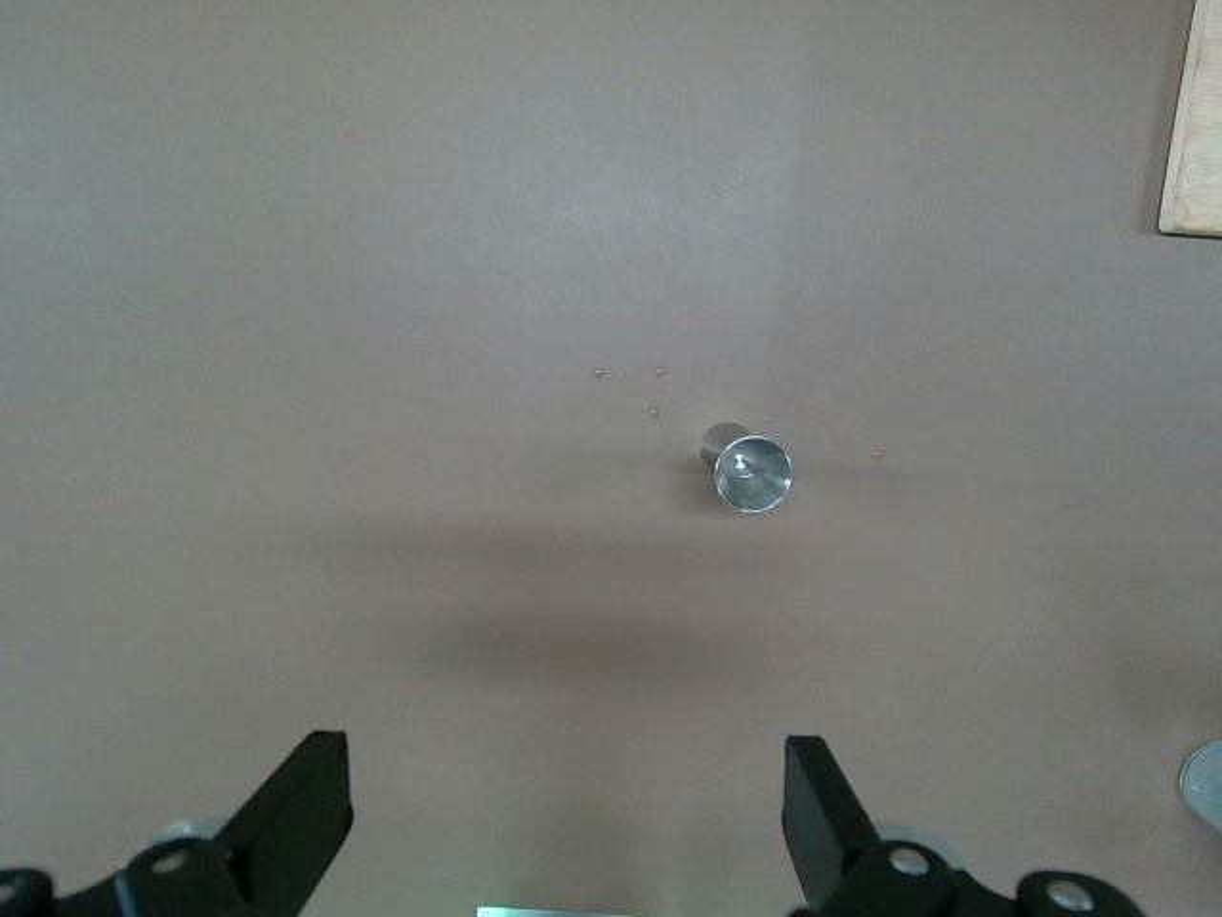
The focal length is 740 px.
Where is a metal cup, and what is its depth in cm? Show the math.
Position in the image: (753, 469)
Opposite edges: (727, 500), (760, 435)
Size in pixels = sqrt((760 - 727)^2 + (500 - 435)^2) = 73 px
True size ≈ 4.6 cm
Distance = focal length * true size / size in pixels = 740 * 4.6 / 73 = 46.6 cm
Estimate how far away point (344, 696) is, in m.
0.60
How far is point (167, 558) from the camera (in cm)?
57.2
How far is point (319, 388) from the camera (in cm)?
55.4
